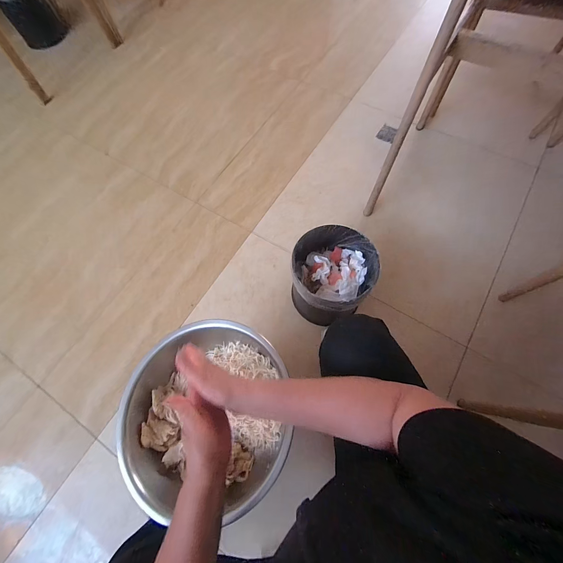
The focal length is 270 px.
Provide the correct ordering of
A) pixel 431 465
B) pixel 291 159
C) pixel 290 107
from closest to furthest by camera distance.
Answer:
1. pixel 431 465
2. pixel 291 159
3. pixel 290 107

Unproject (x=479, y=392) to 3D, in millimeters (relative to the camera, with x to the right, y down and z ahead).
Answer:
(568, 319, 775)

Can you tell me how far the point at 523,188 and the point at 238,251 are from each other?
1.140 meters

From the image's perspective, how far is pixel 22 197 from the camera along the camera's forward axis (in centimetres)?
113.9

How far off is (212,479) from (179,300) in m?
0.672

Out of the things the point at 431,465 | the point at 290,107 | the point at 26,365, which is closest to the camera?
the point at 431,465

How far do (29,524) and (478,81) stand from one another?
2.198m

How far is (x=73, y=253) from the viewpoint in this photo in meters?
1.000

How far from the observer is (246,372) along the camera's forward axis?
558 mm

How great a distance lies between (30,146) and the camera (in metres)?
1.235

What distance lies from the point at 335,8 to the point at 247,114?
105.5 centimetres

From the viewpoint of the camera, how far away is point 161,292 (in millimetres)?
942

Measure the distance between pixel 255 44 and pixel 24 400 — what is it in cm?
192.7

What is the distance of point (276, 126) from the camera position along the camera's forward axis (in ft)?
4.057

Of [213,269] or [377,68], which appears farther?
[377,68]

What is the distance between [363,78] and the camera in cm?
129.3

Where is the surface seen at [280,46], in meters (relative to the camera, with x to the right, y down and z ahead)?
(-0.007, -1.302, 1.493)

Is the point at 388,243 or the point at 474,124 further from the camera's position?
the point at 474,124

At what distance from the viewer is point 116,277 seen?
0.963 meters

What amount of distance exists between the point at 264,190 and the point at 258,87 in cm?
65.1

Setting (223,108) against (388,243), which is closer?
(388,243)

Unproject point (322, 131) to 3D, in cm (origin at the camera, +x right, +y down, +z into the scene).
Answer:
(18.7, -68.0, 122.1)

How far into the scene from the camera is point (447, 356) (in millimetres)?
805
